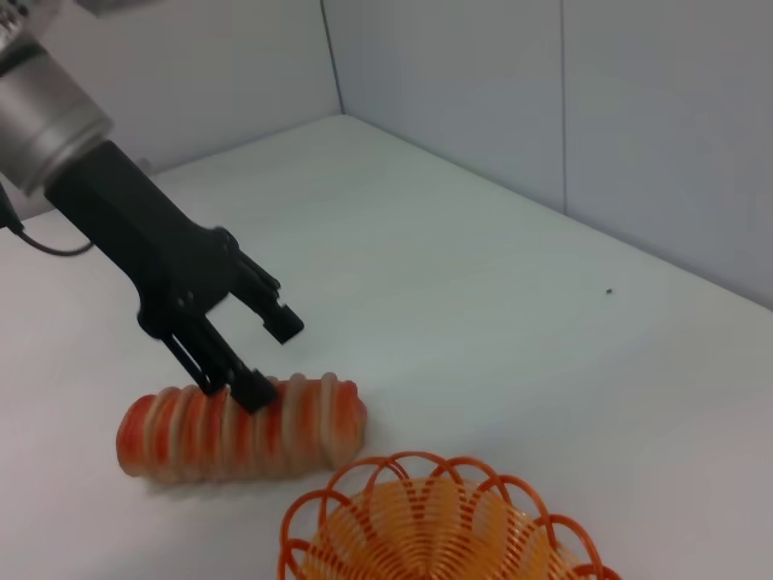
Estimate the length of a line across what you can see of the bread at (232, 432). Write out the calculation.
True size ~ 15.6 cm
Endpoints: (116, 445), (366, 418)
Size in the image = sqrt((366 - 116)**2 + (445 - 418)**2) = 251 px
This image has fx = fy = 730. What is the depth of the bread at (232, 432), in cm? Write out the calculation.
Depth = focal length * true size / size in the image = 730 * 15.6 / 251 = 45.4 cm
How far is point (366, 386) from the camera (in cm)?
52.2
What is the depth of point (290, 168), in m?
0.889
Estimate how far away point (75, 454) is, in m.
0.517
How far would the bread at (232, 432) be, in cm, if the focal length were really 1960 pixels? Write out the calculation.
Depth = focal length * true size / size in the image = 1960 * 15.6 / 251 = 121.8 cm
